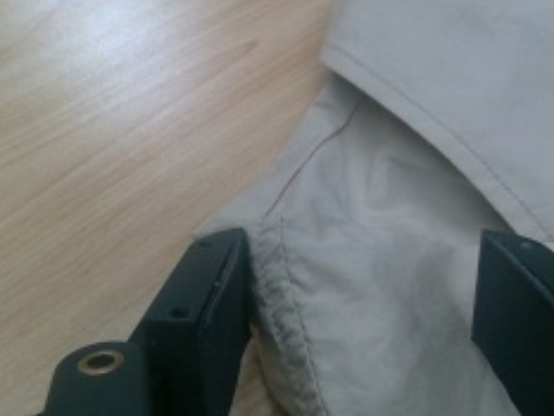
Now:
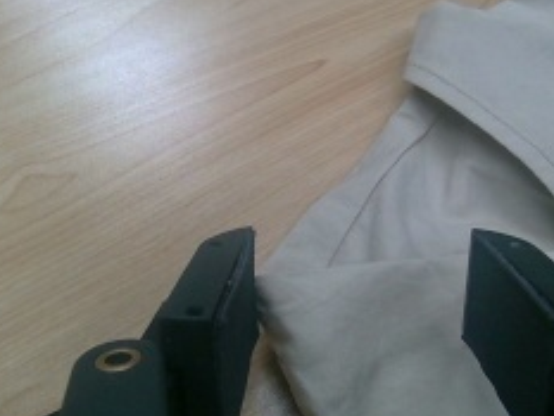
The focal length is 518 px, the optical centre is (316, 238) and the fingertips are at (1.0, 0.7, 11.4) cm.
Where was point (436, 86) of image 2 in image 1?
[349, 69]
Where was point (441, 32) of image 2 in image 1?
[356, 5]
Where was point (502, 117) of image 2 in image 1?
[417, 100]
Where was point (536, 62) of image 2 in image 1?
[455, 33]
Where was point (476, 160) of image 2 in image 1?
[395, 149]
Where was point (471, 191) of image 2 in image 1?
[392, 182]
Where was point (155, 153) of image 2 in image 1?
[77, 164]
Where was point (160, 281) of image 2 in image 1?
[81, 307]
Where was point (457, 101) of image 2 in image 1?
[370, 84]
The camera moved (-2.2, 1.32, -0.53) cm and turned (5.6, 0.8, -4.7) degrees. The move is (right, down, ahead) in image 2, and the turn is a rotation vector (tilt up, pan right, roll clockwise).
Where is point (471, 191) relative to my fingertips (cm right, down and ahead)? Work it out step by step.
In image 1: (392, 182)
Lens distortion: small
Without the rotation = (392, 182) rotated by (-5.6, -0.8, 4.7) degrees = (386, 239)
Disparity in x = 386 - 471 = -85 px
Pixels from centre = 386 - 316 = 70 px
Depth = (focal length · move right - pixels from centre · move ahead) / disparity = (518 · (-2.2) - 70 · (-0.53)) / (-85) = (-1139.6 - (-37.1)) / (-85) = -1102.5 / (-85) = 13.0 cm
Right of the camera = (x - centre x) · depth / focal length = (471 - 316) · 13.0 / 518 = 3.9 cm
Down from the camera = (y - centre y) · depth / focal length = (191 - 238) · 13.0 / 518 = -1.2 cm
From the fingertips = (right, down, depth) - fingertips = (3.9, -1.2, 13.0) - (1.0, 0.7, 11.4) = (2.9, -1.9, 1.6) cm
Would closing now pinch that exact spot? no
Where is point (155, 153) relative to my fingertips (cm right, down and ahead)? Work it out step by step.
In image 1: (77, 164)
Lens distortion: small
Without the rotation = (77, 164) rotated by (-5.6, -0.8, 4.7) degrees = (76, 195)
Disparity in x = 76 - 155 = -79 px
Pixels from centre = 76 - 316 = -240 px
Depth = (focal length · move right - pixels from centre · move ahead) / disparity = (518 · (-2.2) - (-240) · (-0.53)) / (-79) = (-1139.6 - 127.2) / (-79) = -1266.8 / (-79) = 16.0 cm
Right of the camera = (x - centre x) · depth / focal length = (155 - 316) · 16.0 / 518 = -5.0 cm
Down from the camera = (y - centre y) · depth / focal length = (153 - 238) · 16.0 / 518 = -2.6 cm
From the fingertips = (right, down, depth) - fingertips = (-5.0, -2.6, 16.0) - (1.0, 0.7, 11.4) = (-6.0, -3.3, 4.6) cm
Would closing now pinch that exact spot? no
